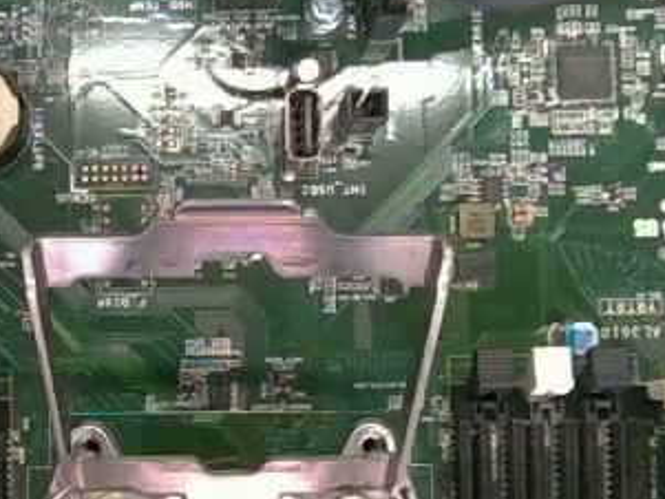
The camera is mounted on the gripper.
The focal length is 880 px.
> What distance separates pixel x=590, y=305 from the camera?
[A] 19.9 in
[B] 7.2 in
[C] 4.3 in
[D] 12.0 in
B
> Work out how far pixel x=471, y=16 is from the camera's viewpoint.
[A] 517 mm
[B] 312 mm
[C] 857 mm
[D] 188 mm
D
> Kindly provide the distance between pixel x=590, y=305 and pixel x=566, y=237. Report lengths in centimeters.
1.4 cm.
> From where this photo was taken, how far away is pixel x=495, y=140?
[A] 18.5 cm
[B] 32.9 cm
A
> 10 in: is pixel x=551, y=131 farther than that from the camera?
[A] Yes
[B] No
B
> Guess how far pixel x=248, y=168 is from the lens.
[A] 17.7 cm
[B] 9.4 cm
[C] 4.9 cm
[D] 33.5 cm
A
